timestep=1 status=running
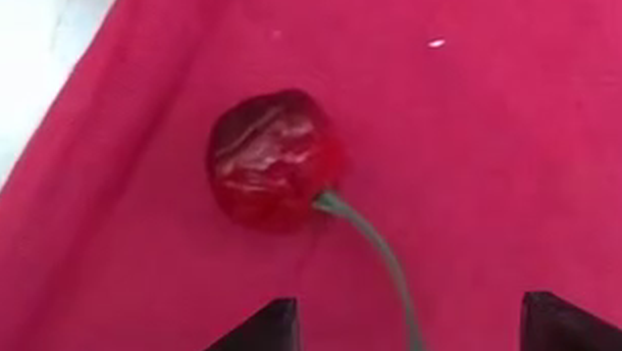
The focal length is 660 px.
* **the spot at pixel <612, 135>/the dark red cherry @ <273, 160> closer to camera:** dark red cherry @ <273, 160>
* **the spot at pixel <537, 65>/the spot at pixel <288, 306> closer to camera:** spot at pixel <288, 306>
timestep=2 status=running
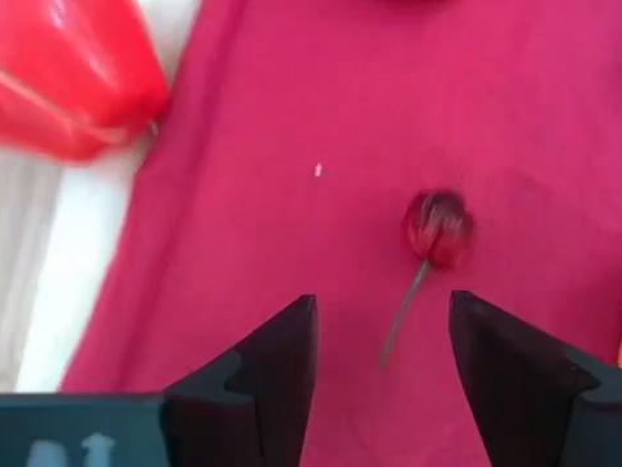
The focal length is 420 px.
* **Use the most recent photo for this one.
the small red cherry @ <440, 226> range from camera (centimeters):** 12
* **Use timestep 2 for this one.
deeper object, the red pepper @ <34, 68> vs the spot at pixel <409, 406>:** spot at pixel <409, 406>
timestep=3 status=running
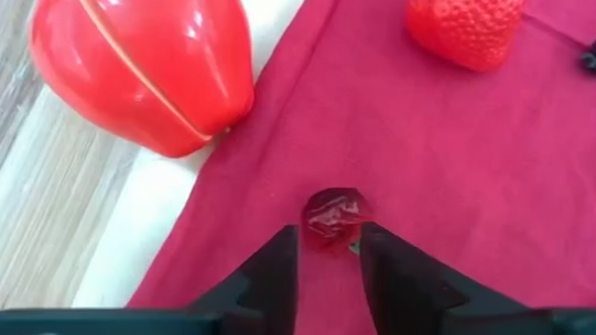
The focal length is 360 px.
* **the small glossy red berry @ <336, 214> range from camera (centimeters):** 12
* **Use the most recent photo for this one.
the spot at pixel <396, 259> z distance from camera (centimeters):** 8
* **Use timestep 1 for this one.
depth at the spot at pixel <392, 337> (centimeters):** 12
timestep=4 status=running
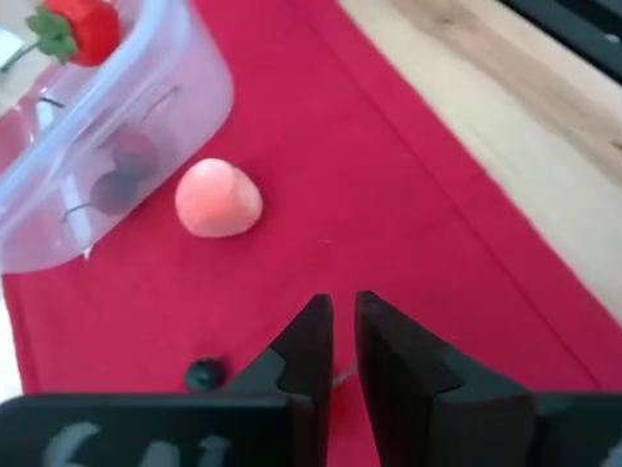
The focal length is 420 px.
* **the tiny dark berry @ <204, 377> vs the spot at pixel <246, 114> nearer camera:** tiny dark berry @ <204, 377>
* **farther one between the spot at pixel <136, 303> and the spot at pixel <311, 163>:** spot at pixel <136, 303>
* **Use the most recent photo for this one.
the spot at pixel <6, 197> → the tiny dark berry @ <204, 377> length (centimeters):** 10
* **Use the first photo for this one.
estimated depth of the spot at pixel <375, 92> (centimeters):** 13
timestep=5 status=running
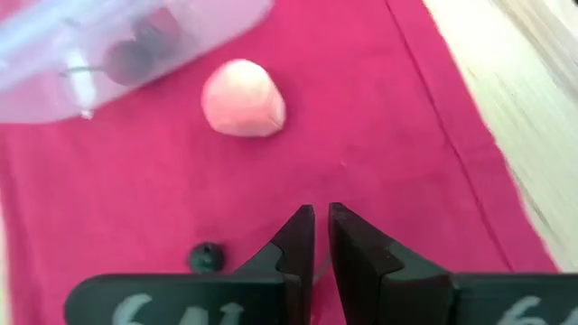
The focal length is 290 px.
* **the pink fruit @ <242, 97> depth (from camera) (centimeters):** 11
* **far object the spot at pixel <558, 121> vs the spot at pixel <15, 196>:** spot at pixel <15, 196>
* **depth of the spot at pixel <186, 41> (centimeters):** 13
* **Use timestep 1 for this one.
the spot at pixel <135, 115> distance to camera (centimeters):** 12
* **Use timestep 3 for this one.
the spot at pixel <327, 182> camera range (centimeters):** 13
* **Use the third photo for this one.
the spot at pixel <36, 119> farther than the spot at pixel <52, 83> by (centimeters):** 4
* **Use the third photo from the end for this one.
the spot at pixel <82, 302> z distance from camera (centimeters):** 12
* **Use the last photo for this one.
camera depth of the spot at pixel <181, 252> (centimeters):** 13
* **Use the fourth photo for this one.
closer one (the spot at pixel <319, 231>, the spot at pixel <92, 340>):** spot at pixel <319, 231>
